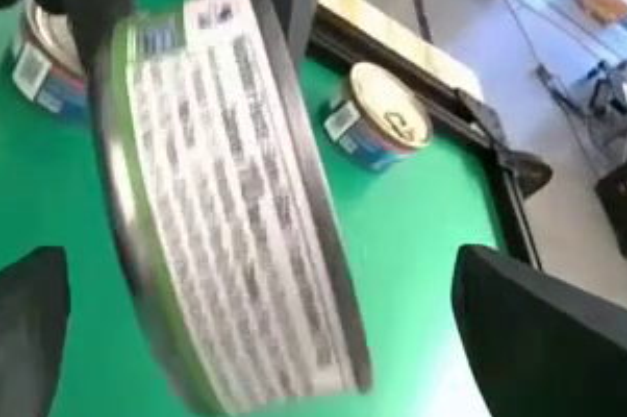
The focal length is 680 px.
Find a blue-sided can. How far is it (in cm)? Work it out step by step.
Pixel: (375, 121)
Endpoints: (342, 87), (410, 155)
Apparent span = √((410 − 342)² + (155 − 87)²) = 96 px
Real span ≈ 7.5 cm
Depth = focal length × real span ÷ apparent span = 680 × 7.5 ÷ 96 = 53.1 cm
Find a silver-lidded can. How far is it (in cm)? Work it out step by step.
Pixel: (223, 222)
Endpoints: (170, 13), (270, 405)
Apparent span = √((270 − 170)² + (405 − 13)²) = 405 px
Real span ≈ 6.7 cm
Depth = focal length × real span ÷ apparent span = 680 × 6.7 ÷ 405 = 11.2 cm
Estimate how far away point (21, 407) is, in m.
0.084
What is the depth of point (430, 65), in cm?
72.4
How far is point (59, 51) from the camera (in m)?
0.371
